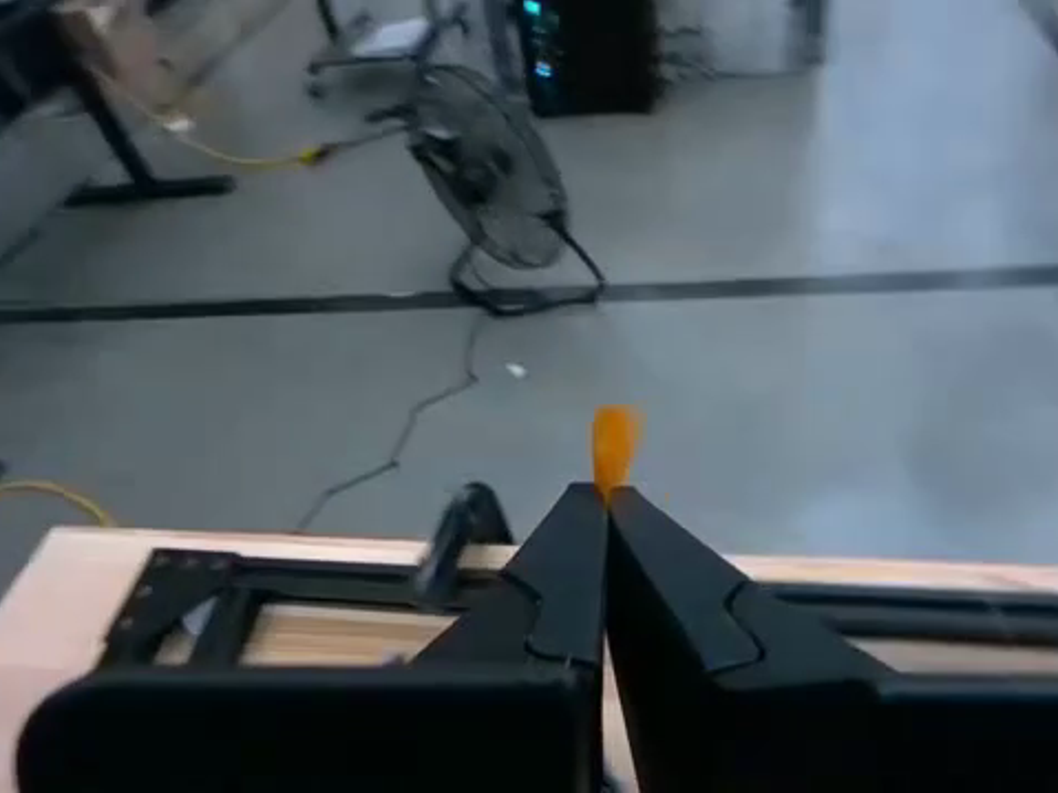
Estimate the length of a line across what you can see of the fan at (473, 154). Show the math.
Actual size ~ 64.8 cm
Opposite edges: (436, 67), (540, 311)
Apparent size = sqrt((540 - 436)**2 + (311 - 67)**2) = 265 px
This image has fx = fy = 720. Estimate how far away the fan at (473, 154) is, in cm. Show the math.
Distance = focal length * actual size / apparent size = 720 * 64.8 / 265 = 176.1 cm
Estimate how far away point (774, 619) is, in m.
0.065
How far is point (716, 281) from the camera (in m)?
1.888
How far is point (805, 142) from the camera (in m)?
2.289
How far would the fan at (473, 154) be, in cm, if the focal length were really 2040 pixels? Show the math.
Distance = focal length * actual size / apparent size = 2040 * 64.8 / 265 = 498.8 cm
